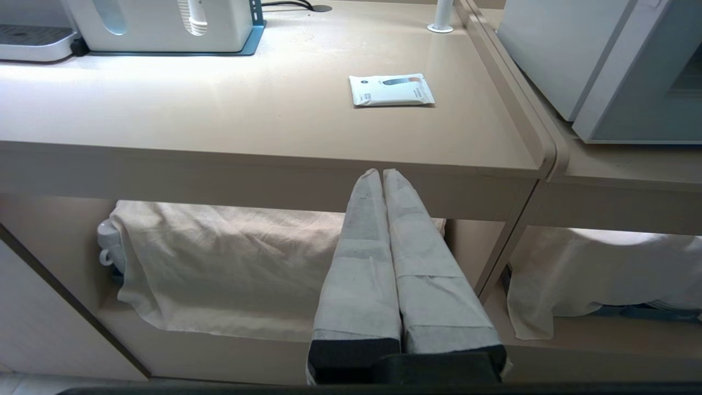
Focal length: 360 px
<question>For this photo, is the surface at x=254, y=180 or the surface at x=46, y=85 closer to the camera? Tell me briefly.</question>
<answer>The surface at x=254, y=180, by the look of it.</answer>
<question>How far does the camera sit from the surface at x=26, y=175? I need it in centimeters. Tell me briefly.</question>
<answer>50.2 centimeters.</answer>
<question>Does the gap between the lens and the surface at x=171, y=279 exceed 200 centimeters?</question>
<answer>Nope.</answer>
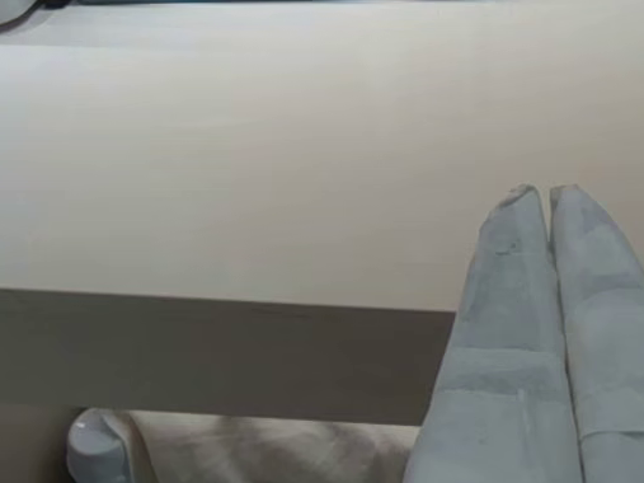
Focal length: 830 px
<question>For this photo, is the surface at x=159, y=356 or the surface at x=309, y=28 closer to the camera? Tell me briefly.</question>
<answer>The surface at x=159, y=356, by the look of it.</answer>
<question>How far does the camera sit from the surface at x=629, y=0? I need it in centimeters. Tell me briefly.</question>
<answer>55.0 centimeters.</answer>
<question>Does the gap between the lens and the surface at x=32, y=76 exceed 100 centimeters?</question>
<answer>Nope.</answer>
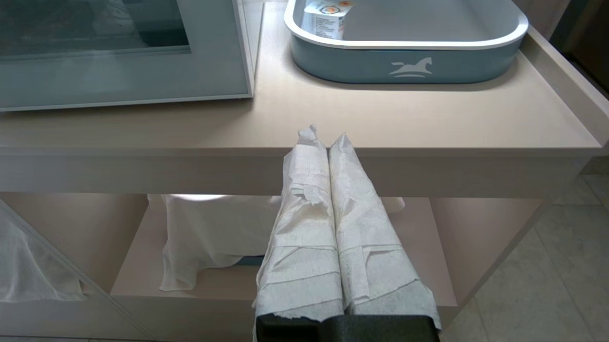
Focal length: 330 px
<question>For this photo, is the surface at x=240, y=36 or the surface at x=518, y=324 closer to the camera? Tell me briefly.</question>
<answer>The surface at x=240, y=36, by the look of it.</answer>
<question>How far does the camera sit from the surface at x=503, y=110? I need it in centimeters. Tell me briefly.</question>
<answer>42.9 centimeters.</answer>
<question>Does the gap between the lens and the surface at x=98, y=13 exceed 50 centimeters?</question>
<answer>Nope.</answer>
